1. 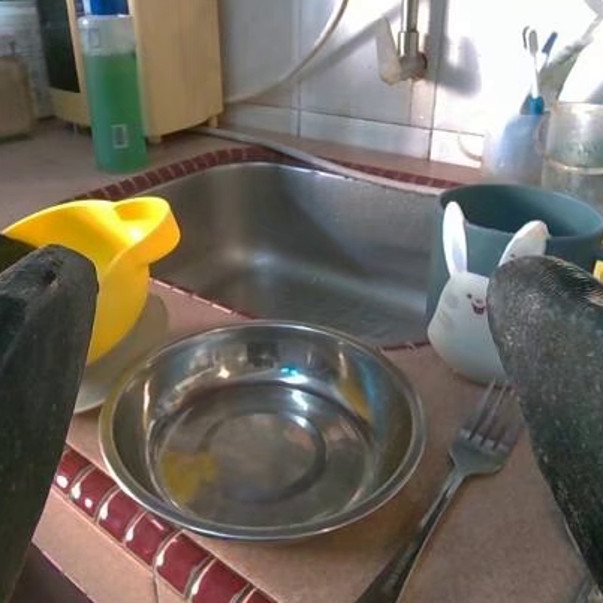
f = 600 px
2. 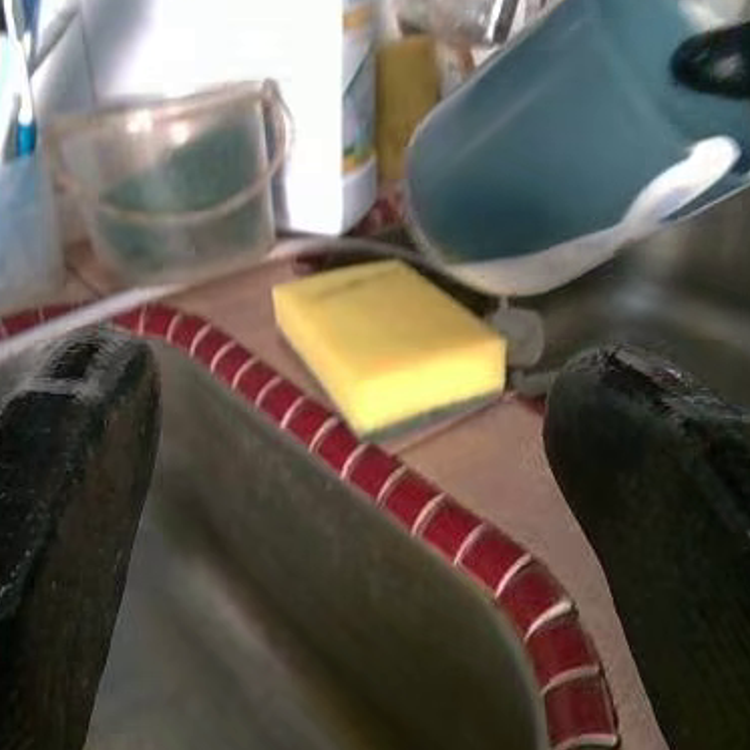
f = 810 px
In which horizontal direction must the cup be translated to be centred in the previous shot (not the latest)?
left

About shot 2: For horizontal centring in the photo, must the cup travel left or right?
left

